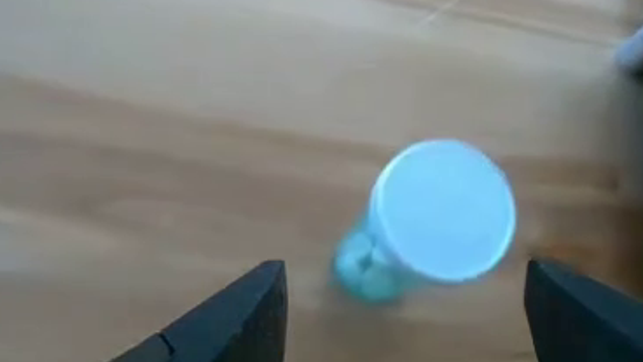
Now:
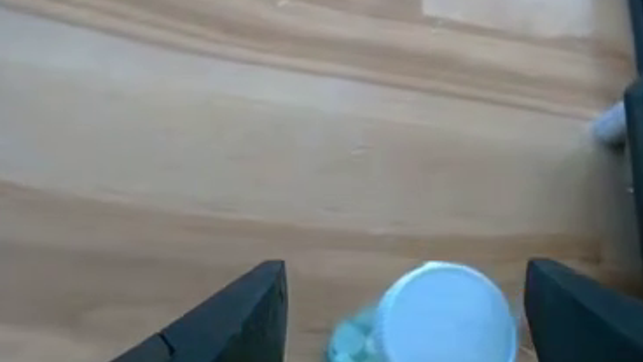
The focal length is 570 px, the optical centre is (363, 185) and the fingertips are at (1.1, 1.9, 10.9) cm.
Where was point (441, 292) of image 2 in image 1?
[442, 165]
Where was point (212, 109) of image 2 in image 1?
[229, 20]
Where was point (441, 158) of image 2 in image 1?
[457, 78]
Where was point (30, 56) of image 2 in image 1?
out of view
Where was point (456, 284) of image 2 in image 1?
[457, 157]
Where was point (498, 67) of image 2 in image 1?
out of view
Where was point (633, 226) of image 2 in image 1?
out of view
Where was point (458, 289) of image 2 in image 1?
[459, 163]
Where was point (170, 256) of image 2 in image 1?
[183, 157]
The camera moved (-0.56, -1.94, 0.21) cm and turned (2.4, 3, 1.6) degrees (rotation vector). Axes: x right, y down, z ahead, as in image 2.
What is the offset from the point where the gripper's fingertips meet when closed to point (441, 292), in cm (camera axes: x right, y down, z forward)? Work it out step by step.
In image 1: (442, 165)
Lens distortion: small
Without the rotation = (442, 165) rotated by (-2.4, -3, -1.6) degrees = (411, 187)
Disparity in y = 187 - 292 = -105 px
Pixels from centre = 187 - 185 = 2 px
Depth = (focal length × move down - pixels from centre × move ahead) / disparity = (570 × (-1.94) - 2 × 0.21) / (-105) = (-1105.8 - 0.42) / (-105) = -1106.22 / (-105) = 10.5 cm
Right of the camera = (x - centre x) × depth / focal length = (441 - 363) × 10.5 / 570 = 1.4 cm
Down from the camera = (y - centre y) × depth / focal length = (292 - 185) × 10.5 / 570 = 2.0 cm
From the fingertips = (right, down, depth) - fingertips = (1.4, 2.0, 10.5) - (1.1, 1.9, 10.9) = (0.3, 0.1, -0.4) cm
Is that point where the fingertips would close? yes
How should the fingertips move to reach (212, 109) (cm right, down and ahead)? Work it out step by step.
In image 1: (229, 20)
Lens distortion: small
Without the rotation = (229, 20) rotated by (-2.4, -3, -1.6) degrees = (194, 48)
Disparity in y = 48 - 109 = -61 px
Pixels from centre = 48 - 185 = -137 px
Depth = (focal length × move down - pixels from centre × move ahead) / disparity = (570 × (-1.94) - (-137) × 0.21) / (-61) = (-1105.8 - (-28.77)) / (-61) = -1077.03 / (-61) = 17.7 cm
Right of the camera = (x - centre x) × depth / focal length = (212 - 363) × 17.7 / 570 = -4.7 cm
Down from the camera = (y - centre y) × depth / focal length = (109 - 185) × 17.7 / 570 = -2.4 cm
From the fingertips = (right, down, depth) - fingertips = (-4.7, -2.4, 17.7) - (1.1, 1.9, 10.9) = (-5.8, -4.3, 6.8) cm
Is that point where the fingertips would close? no
